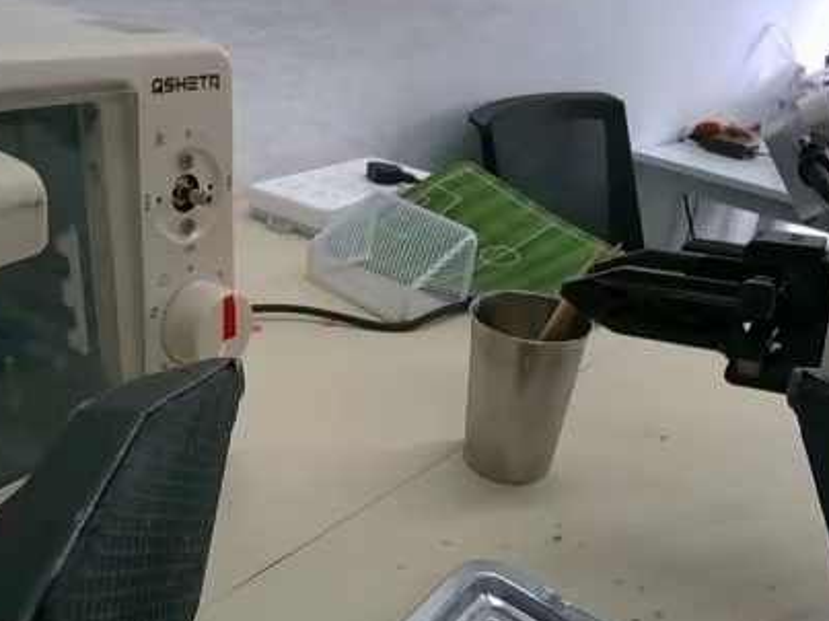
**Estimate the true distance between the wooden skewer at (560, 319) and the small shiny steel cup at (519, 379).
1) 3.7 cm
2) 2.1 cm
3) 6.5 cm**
1) 3.7 cm

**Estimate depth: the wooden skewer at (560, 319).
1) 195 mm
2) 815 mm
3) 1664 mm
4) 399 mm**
4) 399 mm

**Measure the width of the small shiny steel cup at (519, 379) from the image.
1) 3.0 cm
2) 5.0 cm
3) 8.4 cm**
2) 5.0 cm

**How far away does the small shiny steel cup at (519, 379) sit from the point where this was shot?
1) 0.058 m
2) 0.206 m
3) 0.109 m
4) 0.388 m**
4) 0.388 m

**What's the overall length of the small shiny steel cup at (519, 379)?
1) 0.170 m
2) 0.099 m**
2) 0.099 m

